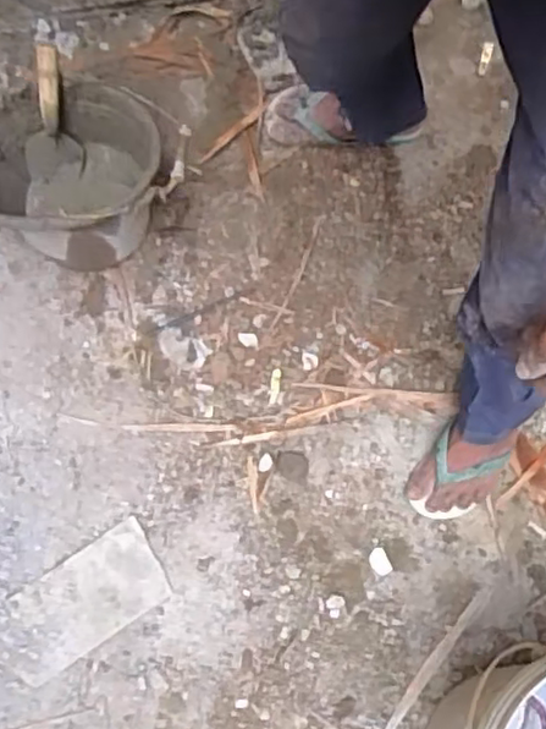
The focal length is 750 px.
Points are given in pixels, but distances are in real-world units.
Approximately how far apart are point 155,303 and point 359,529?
1.707 ft

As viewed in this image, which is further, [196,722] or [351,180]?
[351,180]

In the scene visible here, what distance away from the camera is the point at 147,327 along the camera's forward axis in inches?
51.94

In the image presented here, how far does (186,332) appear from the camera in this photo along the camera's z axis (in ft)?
4.30

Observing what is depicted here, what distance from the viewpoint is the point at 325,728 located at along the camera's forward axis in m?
1.14

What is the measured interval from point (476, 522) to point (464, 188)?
573mm

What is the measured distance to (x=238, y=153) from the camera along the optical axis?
1.38 meters

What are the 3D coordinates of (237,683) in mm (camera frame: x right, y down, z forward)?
(-56, 502, 1167)

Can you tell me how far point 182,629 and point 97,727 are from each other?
0.658 ft

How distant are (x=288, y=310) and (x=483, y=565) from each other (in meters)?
0.53

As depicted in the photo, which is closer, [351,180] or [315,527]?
[315,527]

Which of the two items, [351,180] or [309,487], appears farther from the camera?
[351,180]

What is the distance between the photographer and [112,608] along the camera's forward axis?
3.952 feet

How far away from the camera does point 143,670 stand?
1190 millimetres

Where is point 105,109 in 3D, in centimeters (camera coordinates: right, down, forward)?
(-27.0, -41.1, 125.9)

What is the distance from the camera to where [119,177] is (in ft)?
4.37

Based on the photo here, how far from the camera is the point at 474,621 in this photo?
113.3 cm

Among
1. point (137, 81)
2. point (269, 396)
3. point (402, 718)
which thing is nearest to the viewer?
point (402, 718)

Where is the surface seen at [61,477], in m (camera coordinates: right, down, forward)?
(-0.354, 0.190, 1.271)

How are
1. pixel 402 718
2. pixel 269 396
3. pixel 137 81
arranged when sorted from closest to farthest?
pixel 402 718 → pixel 269 396 → pixel 137 81

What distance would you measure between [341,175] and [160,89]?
1.231ft

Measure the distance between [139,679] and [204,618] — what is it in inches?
5.52

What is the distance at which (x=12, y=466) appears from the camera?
1.28 metres
